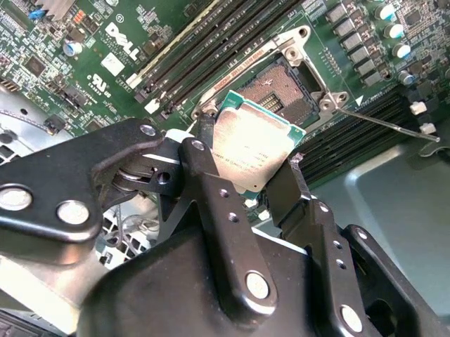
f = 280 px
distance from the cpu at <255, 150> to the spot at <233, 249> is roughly 8.4 cm
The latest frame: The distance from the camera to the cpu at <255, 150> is 14.4 cm.
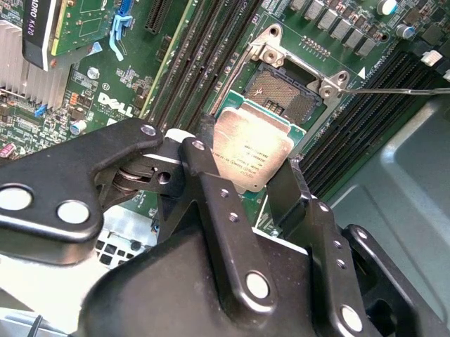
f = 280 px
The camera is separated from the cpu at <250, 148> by 14.3 cm.
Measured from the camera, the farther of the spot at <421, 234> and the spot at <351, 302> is the spot at <421, 234>.
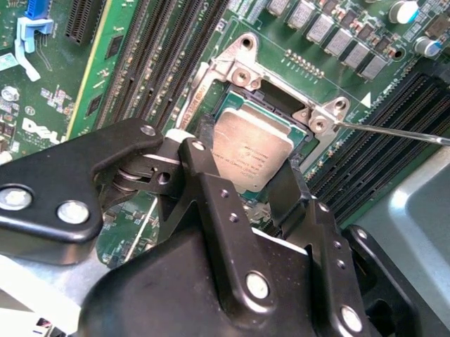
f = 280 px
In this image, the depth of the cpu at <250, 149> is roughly 14.2 cm.
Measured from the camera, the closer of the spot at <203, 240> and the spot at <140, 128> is the spot at <203, 240>.
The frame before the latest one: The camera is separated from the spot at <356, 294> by 7.4 cm.
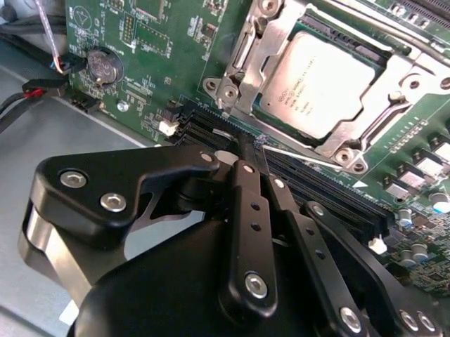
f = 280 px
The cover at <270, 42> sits 12.4 cm from the camera.
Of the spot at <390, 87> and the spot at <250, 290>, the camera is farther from the spot at <390, 87>.
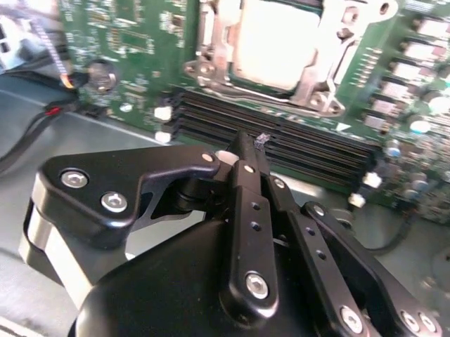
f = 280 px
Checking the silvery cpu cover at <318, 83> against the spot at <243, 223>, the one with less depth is the spot at <243, 223>.
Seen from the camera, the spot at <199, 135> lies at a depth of 21.1 cm.
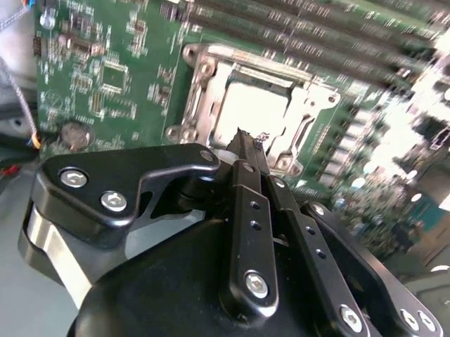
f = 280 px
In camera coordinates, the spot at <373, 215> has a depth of 22.4 cm.
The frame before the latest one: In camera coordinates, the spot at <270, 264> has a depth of 7.0 cm.
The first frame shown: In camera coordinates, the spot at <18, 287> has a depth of 5.6 cm.
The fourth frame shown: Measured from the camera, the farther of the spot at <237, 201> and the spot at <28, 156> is the spot at <28, 156>.
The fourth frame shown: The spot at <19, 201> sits 14.3 cm from the camera.
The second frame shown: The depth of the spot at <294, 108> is 19.7 cm.
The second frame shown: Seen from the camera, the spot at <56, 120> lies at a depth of 21.0 cm.
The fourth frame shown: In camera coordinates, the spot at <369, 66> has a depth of 11.6 cm.
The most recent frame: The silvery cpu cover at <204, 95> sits 17.7 cm from the camera.
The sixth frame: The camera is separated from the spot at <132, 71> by 17.9 cm.
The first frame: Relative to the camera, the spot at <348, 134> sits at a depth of 21.8 cm.
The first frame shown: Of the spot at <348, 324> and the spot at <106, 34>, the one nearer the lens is the spot at <348, 324>.
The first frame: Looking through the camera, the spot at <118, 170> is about 9.6 cm away.
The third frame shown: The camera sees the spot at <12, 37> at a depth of 11.5 cm.
